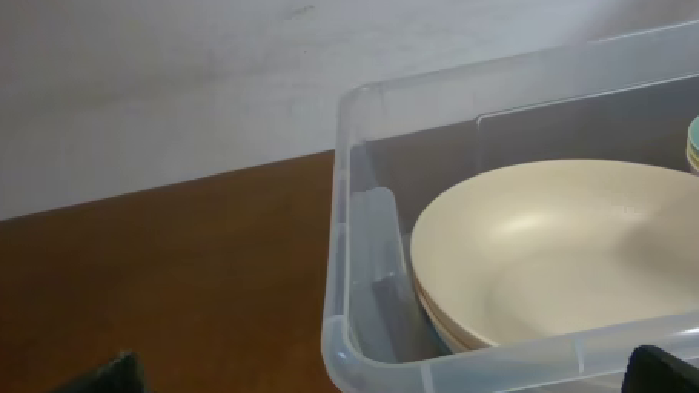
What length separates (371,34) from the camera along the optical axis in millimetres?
567

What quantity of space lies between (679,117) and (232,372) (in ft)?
1.253

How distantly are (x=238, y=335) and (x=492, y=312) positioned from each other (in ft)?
0.621

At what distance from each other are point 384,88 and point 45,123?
45.9cm

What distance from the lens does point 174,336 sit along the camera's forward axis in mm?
389

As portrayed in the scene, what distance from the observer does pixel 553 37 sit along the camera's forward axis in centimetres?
56.7

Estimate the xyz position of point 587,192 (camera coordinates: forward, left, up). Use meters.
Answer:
(0.325, -0.162, 0.003)

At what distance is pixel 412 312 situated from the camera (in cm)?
26.2

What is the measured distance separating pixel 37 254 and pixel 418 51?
47.6 centimetres

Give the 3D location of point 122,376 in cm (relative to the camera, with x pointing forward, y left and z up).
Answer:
(9.0, 3.9, -3.1)

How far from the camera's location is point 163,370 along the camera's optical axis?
36.0cm

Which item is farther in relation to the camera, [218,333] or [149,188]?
[149,188]

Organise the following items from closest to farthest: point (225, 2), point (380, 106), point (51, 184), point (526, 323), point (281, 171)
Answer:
point (526, 323)
point (380, 106)
point (225, 2)
point (281, 171)
point (51, 184)

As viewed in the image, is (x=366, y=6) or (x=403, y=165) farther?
(x=366, y=6)

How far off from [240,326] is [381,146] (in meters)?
0.172

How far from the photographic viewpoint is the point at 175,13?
0.557 m

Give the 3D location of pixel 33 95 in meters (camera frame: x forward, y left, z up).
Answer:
(0.601, 0.361, 0.115)

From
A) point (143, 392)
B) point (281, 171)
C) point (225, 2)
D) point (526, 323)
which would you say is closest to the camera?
point (143, 392)

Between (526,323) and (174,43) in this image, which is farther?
(174,43)

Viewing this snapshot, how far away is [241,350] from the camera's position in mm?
357

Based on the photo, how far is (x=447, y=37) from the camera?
56.8 centimetres

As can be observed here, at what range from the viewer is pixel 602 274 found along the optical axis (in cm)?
29.6

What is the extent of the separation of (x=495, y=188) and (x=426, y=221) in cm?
6.7
